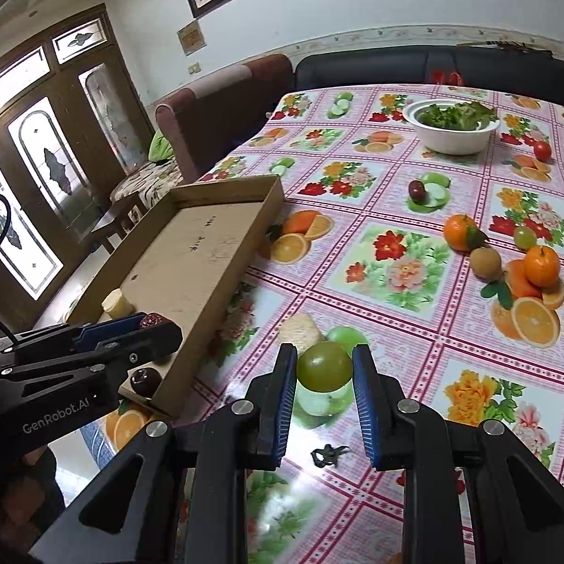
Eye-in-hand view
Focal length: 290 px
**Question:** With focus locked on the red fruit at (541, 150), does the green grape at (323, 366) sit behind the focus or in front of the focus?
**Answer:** In front of the focus

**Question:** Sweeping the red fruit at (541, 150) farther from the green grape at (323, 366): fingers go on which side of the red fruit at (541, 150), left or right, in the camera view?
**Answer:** Left

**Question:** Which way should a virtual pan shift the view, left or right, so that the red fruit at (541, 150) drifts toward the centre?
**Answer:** Right

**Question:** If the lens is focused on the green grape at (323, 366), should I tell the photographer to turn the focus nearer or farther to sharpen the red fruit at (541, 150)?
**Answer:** Farther

